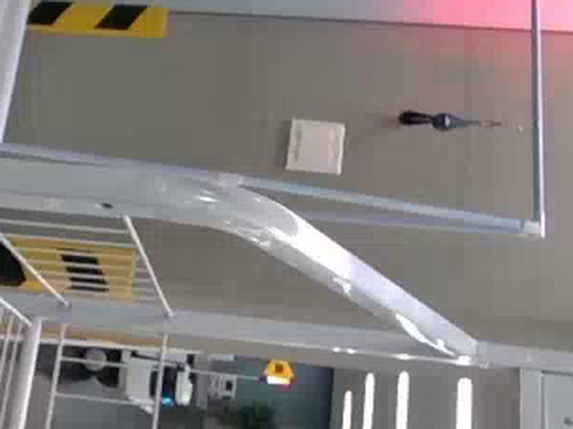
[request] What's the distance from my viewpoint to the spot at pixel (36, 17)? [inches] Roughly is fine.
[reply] Approximately 70 in
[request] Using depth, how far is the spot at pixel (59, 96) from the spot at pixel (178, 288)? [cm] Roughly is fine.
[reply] Approximately 55 cm
